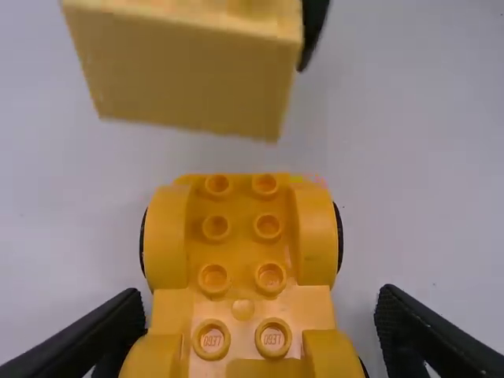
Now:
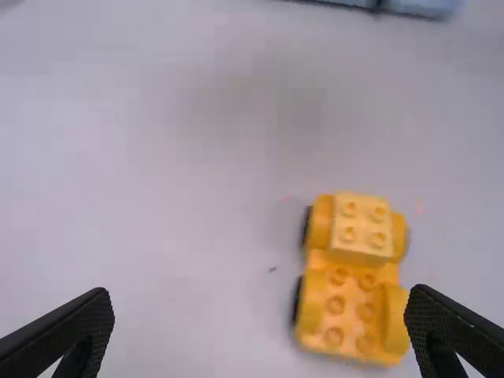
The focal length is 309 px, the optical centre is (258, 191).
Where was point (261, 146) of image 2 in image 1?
hidden
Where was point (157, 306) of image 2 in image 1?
out of view
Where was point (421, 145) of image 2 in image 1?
[388, 89]
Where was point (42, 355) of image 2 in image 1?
on the gripper
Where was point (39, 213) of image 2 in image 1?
out of view
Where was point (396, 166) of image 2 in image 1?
[357, 121]
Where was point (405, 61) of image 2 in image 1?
out of view
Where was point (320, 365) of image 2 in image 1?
out of view
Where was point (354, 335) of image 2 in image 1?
out of view
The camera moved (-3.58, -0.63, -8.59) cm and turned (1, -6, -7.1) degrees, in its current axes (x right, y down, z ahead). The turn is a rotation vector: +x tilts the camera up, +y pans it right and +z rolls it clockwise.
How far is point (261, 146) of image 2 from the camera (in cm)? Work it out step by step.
In image 1: hidden, so can't triangulate
Depth by eye ≈ 24.9 cm
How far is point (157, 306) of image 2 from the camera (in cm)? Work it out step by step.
In image 1: out of view, so can't triangulate
Depth by eye ≈ 17.6 cm
